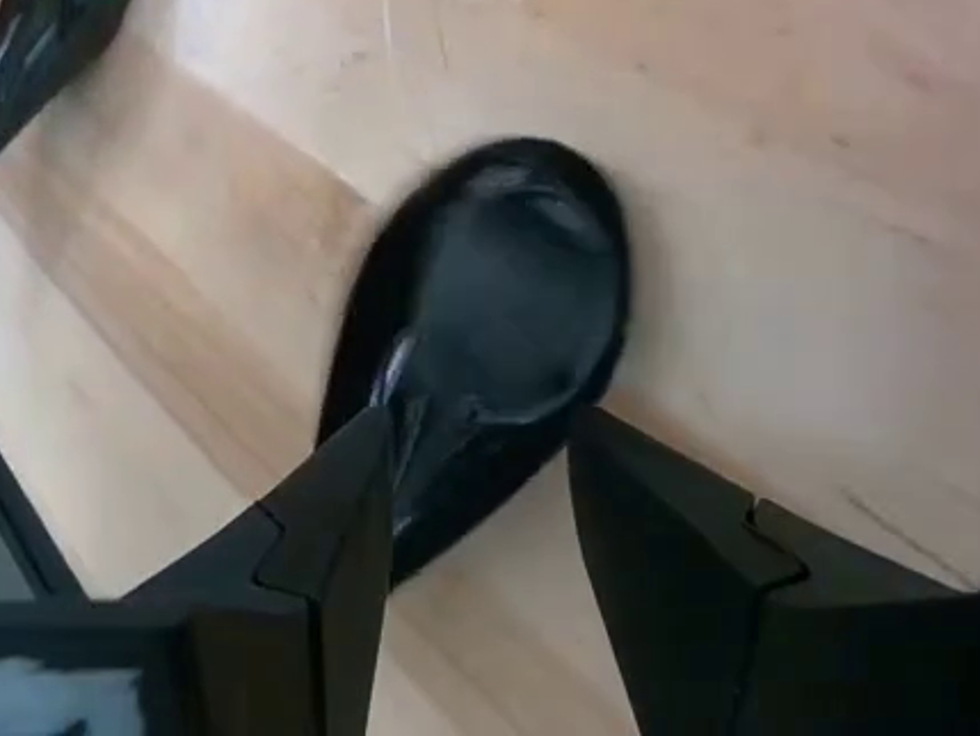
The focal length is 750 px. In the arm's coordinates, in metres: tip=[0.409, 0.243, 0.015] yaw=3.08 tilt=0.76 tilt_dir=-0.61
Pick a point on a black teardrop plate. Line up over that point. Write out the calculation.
Black teardrop plate: at (485, 337)
Where the gripper would land: (529, 440)
Offset right in the picture ≈ -0.009 m
Offset up in the picture ≈ 0.015 m
Picture right, in the arm's axes = (cos(yaw), sin(yaw)) = (cos(3.08), sin(3.08)) = (-0.998, 0.062)
Picture up, in the arm's axes = (-sin(yaw), cos(yaw)) = (-0.062, -0.998)
Move = offset right * picture right + offset up * picture up = -0.009 * (-0.998, 0.062) + 0.015 * (-0.062, -0.998) = (0.008, -0.016) m
Goal = tip + move = (0.409, 0.243) + (0.008, -0.016) = (0.417, 0.227) m
Distance to move = sqrt(0.008^2 + (-0.016)^2) = 0.018 m
Already lined up (within 0.02 m)? 0.018 < 0.02, so yes
